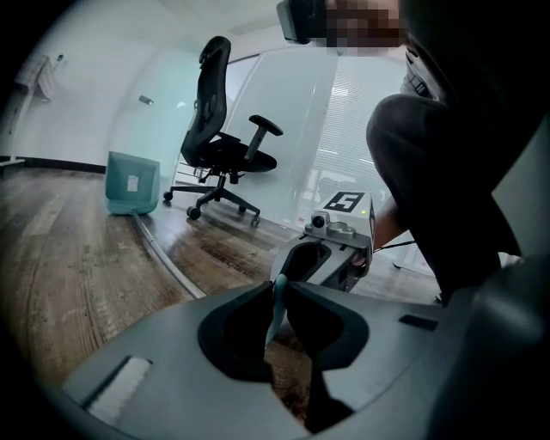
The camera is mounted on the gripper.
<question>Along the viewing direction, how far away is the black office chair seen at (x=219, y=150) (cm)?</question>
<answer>62.6 cm</answer>
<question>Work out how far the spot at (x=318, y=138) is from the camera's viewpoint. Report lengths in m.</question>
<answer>1.010 m</answer>
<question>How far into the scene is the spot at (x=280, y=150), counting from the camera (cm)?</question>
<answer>112.9 cm</answer>
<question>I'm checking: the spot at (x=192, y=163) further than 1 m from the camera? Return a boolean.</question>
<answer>False</answer>
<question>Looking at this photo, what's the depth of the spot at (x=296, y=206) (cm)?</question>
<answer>110.9 cm</answer>
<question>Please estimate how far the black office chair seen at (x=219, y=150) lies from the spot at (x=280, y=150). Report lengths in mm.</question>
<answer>667 mm</answer>
